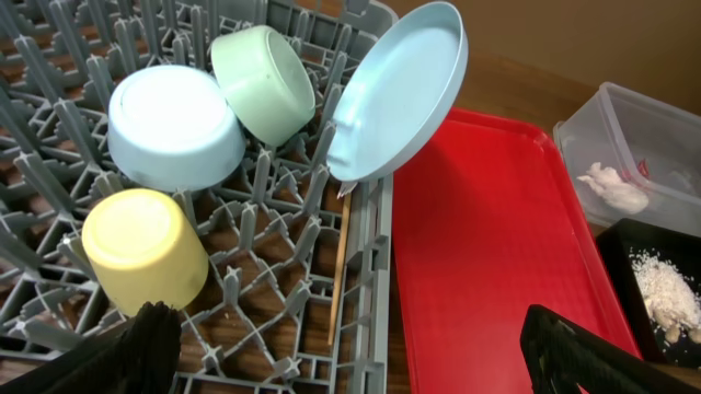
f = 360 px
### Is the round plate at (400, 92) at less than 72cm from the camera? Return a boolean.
true

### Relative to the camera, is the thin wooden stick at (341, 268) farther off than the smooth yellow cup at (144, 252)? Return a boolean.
true

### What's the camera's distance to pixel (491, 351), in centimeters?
37cm

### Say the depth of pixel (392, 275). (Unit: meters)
0.38m

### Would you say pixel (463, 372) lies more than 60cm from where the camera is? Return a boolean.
false

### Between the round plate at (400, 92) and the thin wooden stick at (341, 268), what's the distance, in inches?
7in

